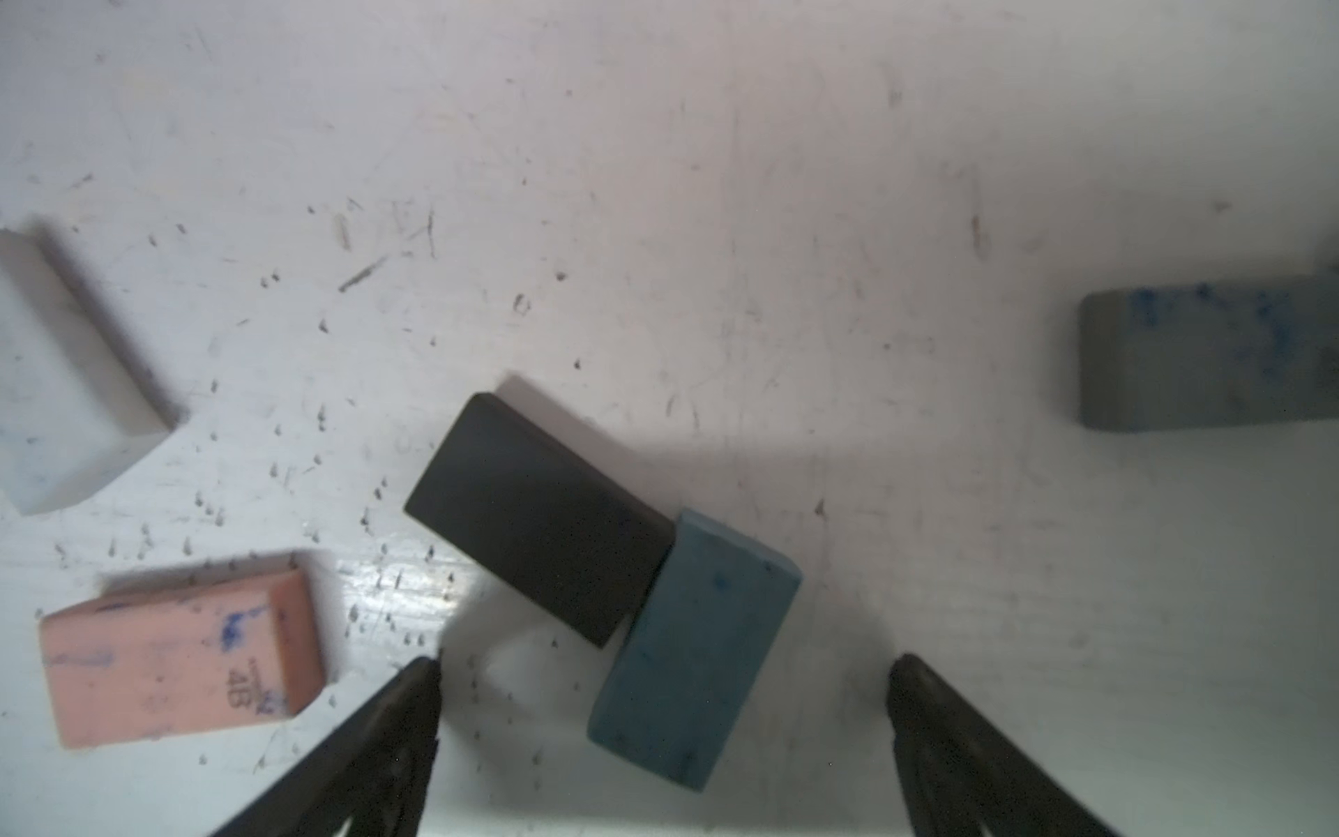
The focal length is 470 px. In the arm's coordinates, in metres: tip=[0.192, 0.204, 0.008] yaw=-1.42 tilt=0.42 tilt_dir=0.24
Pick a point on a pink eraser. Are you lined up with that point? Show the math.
Pink eraser: pixel (174, 667)
Going straight down, the gripper lands at: (668, 682)
Offset right in the image ≈ -0.091 m
Offset up in the image ≈ 0.006 m
Image right, in the arm's axes = (cos(yaw), sin(yaw)) = (cos(-1.42), sin(-1.42)) = (0.150, -0.989)
Image up, in the arm's axes = (-sin(yaw), cos(yaw)) = (0.989, 0.150)
Move = offset right × image right + offset up × image up = -0.091 × (0.150, -0.989) + 0.006 × (0.989, 0.150) = (-0.008, 0.091) m
Target = tip + move = (0.192, 0.204) + (-0.008, 0.091) = (0.184, 0.295) m
Distance to move = √((-0.008)² + 0.091²) = 0.091 m
Lined up (within 0.02 m)? 0.091 ≥ 0.02, so no
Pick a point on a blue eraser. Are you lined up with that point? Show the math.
Blue eraser: pixel (689, 653)
Going straight down, the gripper lands at: (668, 682)
Offset right in the image ≈ 0.004 m
Offset up in the image ≈ 0.009 m
Image right, in the arm's axes = (cos(yaw), sin(yaw)) = (cos(-1.42), sin(-1.42)) = (0.150, -0.989)
Image up, in the arm's axes = (-sin(yaw), cos(yaw)) = (0.989, 0.150)
Move = offset right × image right + offset up × image up = 0.004 × (0.150, -0.989) + 0.009 × (0.989, 0.150) = (0.010, -0.003) m
Target = tip + move = (0.192, 0.204) + (0.010, -0.003) = (0.202, 0.201) m
Distance to move = √(0.010² + (-0.003)²) = 0.010 m
Lined up (within 0.02 m)? 0.010 < 0.02, so yes
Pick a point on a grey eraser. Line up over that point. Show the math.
Grey eraser: pixel (1197, 363)
Going straight down, the gripper lands at: (668, 682)
Offset right in the image ≈ 0.096 m
Offset up in the image ≈ 0.059 m
Image right, in the arm's axes = (cos(yaw), sin(yaw)) = (cos(-1.42), sin(-1.42)) = (0.150, -0.989)
Image up, in the arm's axes = (-sin(yaw), cos(yaw)) = (0.989, 0.150)
Move = offset right × image right + offset up × image up = 0.096 × (0.150, -0.989) + 0.059 × (0.989, 0.150) = (0.073, -0.086) m
Target = tip + move = (0.192, 0.204) + (0.073, -0.086) = (0.265, 0.118) m
Distance to move = √(0.073² + (-0.086)²) = 0.113 m
Lined up before the move (within 0.02 m)? 0.113 ≥ 0.02, so no
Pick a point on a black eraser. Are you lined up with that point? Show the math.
Black eraser: pixel (537, 515)
Going straight down, the gripper lands at: (668, 682)
Offset right in the image ≈ -0.024 m
Offset up in the image ≈ 0.033 m
Image right, in the arm's axes = (cos(yaw), sin(yaw)) = (cos(-1.42), sin(-1.42)) = (0.150, -0.989)
Image up, in the arm's axes = (-sin(yaw), cos(yaw)) = (0.989, 0.150)
Move = offset right × image right + offset up × image up = -0.024 × (0.150, -0.989) + 0.033 × (0.989, 0.150) = (0.029, 0.029) m
Target = tip + move = (0.192, 0.204) + (0.029, 0.029) = (0.221, 0.233) m
Distance to move = √(0.029² + 0.029²) = 0.041 m
Lined up (within 0.02 m)? 0.041 ≥ 0.02, so no
